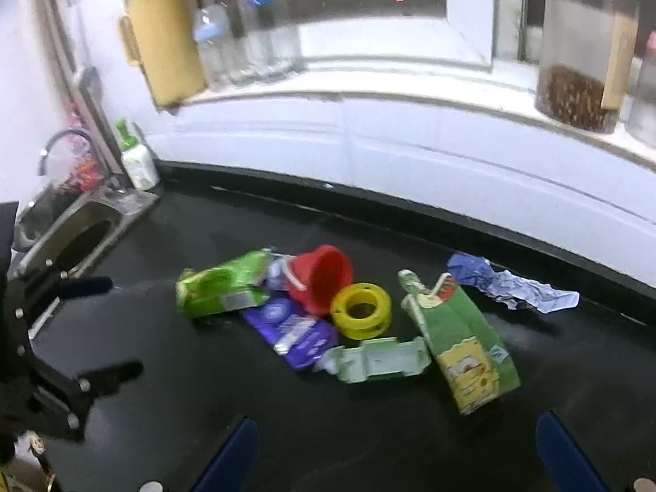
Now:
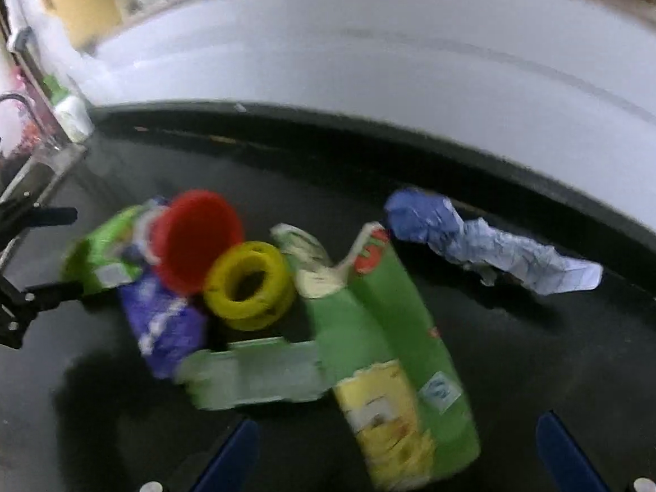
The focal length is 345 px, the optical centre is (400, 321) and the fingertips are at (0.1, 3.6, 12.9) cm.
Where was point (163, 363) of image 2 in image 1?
[303, 357]
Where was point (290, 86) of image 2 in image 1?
[373, 177]
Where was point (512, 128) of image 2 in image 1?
[523, 215]
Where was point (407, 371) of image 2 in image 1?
[481, 342]
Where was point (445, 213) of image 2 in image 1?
[486, 267]
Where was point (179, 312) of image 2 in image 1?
[311, 325]
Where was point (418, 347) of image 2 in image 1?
[484, 333]
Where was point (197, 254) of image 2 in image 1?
[326, 288]
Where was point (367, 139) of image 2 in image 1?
[429, 219]
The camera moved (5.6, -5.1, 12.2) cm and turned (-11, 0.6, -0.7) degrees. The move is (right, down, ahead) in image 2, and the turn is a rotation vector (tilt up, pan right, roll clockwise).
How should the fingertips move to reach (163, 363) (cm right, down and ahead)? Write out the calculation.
In image 1: (303, 357)
Lens distortion: too large to triangulate
Depth by eye ≈ 17.3 cm
Right of the camera ≈ -14.5 cm
Down from the camera ≈ 2.5 cm
Offset = (right, down, depth) - fingertips = (-14.5, 2.5, 17.3) - (0.1, 3.6, 12.9) = (-14.6, -1.1, 4.4) cm
Between the fingers? no
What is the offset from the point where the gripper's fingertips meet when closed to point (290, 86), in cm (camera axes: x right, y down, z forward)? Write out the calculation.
In image 1: (373, 177)
Lens distortion: too large to triangulate
Depth by eye ≈ 22.4 cm
Right of the camera ≈ -9.1 cm
Down from the camera ≈ -19.3 cm
Offset = (right, down, depth) - fingertips = (-9.1, -19.3, 22.4) - (0.1, 3.6, 12.9) = (-9.2, -22.9, 9.5) cm
Between the fingers? no
